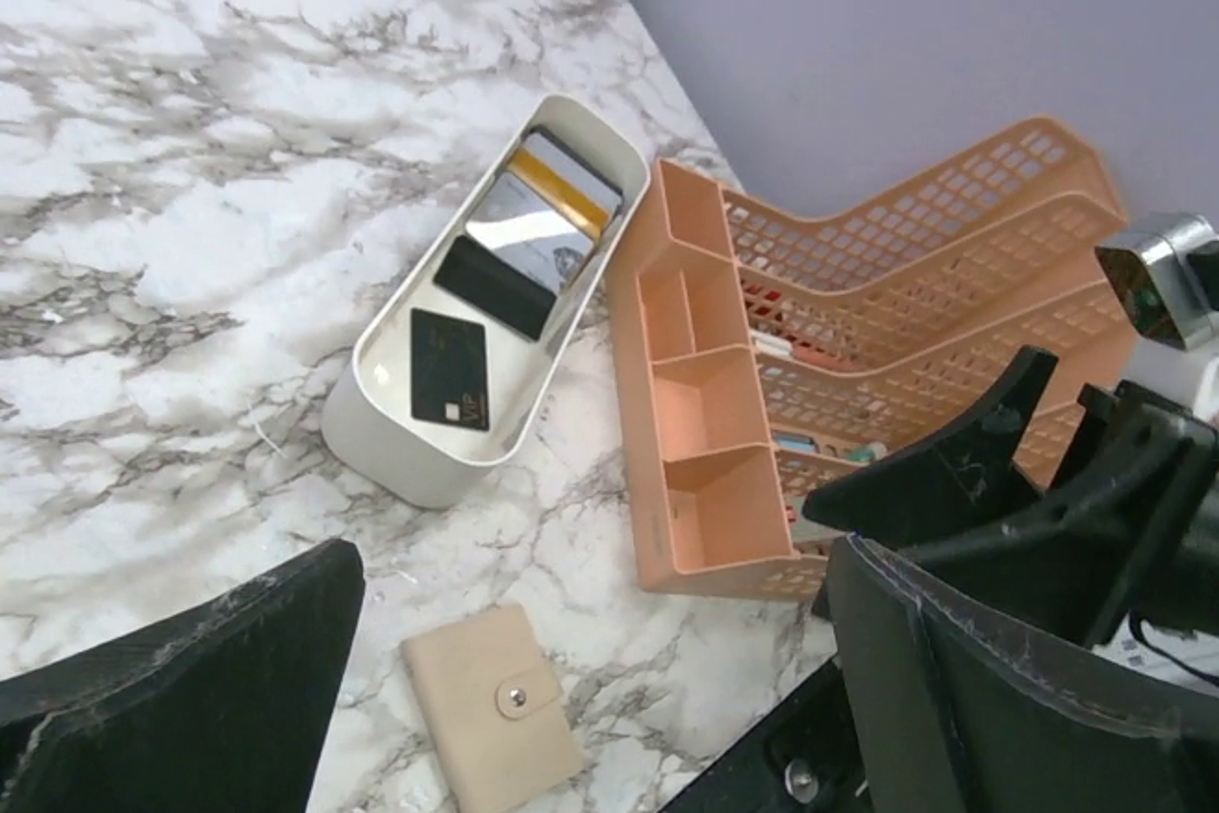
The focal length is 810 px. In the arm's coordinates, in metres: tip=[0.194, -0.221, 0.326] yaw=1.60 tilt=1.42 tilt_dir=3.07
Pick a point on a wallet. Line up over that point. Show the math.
Wallet: pixel (484, 684)
Where the gripper would land: (251, 774)
Error right in the picture ≈ 0.108 m
Error up in the picture ≈ 0.055 m
Picture right, in the arm's axes = (cos(yaw), sin(yaw)) = (cos(1.60), sin(1.60)) = (-0.029, 1.000)
Picture up, in the arm's axes = (-sin(yaw), cos(yaw)) = (-1.000, -0.029)
Move = error right × picture right + error up × picture up = 0.108 × (-0.029, 1.000) + 0.055 × (-1.000, -0.029) = (-0.058, 0.106) m
New position = tip + move = (0.194, -0.221) + (-0.058, 0.106) = (0.136, -0.115) m
Length of the move = √((-0.058)² + 0.106²) = 0.121 m
Lined up already (within 0.02 m)? 0.121 ≥ 0.02, so no
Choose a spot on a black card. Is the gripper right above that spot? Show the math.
Black card: pixel (447, 337)
Where the gripper would land: (251, 774)
Error right in the picture ≈ 0.063 m
Error up in the picture ≈ 0.284 m
Picture right, in the arm's axes = (cos(yaw), sin(yaw)) = (cos(1.60), sin(1.60)) = (-0.029, 1.000)
Picture up, in the arm's axes = (-sin(yaw), cos(yaw)) = (-1.000, -0.029)
Move = error right × picture right + error up × picture up = 0.063 × (-0.029, 1.000) + 0.284 × (-1.000, -0.029) = (-0.286, 0.055) m
New position = tip + move = (0.194, -0.221) + (-0.286, 0.055) = (-0.092, -0.166) m
Length of the move = √((-0.286)² + 0.055²) = 0.291 m
Lined up (within 0.02 m)? 0.291 ≥ 0.02, so no
